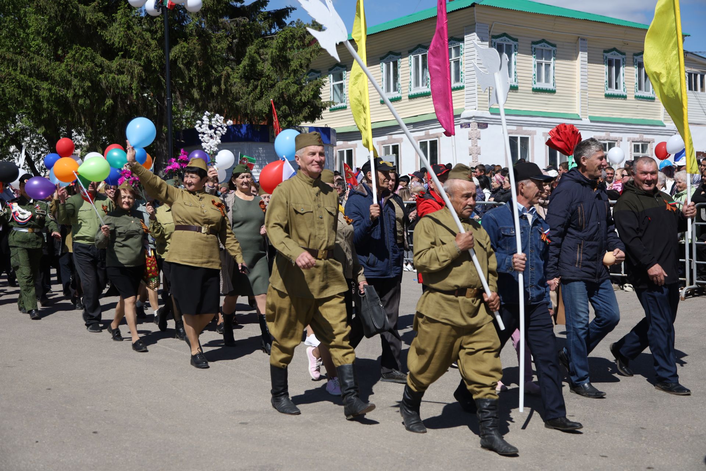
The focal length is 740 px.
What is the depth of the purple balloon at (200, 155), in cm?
953.1
